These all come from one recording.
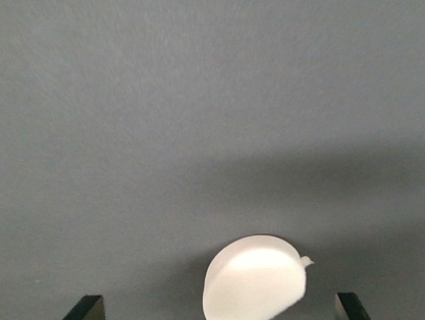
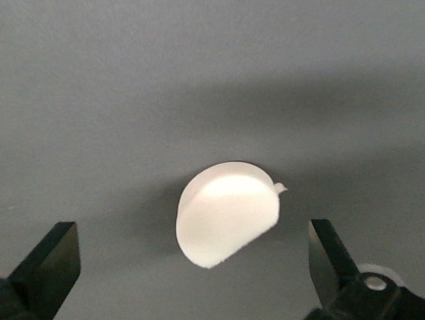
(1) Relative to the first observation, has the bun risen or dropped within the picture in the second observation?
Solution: risen
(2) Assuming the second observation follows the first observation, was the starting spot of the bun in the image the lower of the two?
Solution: yes
